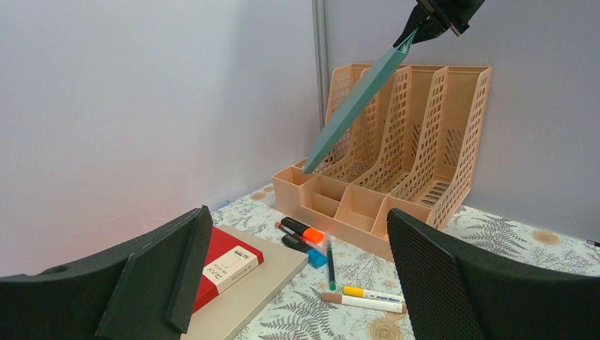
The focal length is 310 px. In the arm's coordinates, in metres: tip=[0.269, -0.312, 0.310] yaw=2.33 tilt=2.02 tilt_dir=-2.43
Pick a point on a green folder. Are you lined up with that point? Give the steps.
Green folder: pixel (378, 74)
Spot straight below the gripper: below the picture
Error right in the picture ≈ 0.112 m
Error up in the picture ≈ 0.320 m
Picture right, in the arm's axes = (cos(yaw), sin(yaw)) = (cos(2.33), sin(2.33)) = (-0.688, 0.725)
Picture up, in the arm's axes = (-sin(yaw), cos(yaw)) = (-0.725, -0.688)
Move = error right * picture right + error up * picture up = 0.112 * (-0.688, 0.725) + 0.320 * (-0.725, -0.688) = (-0.309, -0.139) m
New position = tip + move = (0.269, -0.312) + (-0.309, -0.139) = (-0.040, -0.451) m
Length of the move = sqrt((-0.309)^2 + (-0.139)^2) = 0.339 m
Lined up (within 0.02 m)? 0.339 >= 0.02, so no
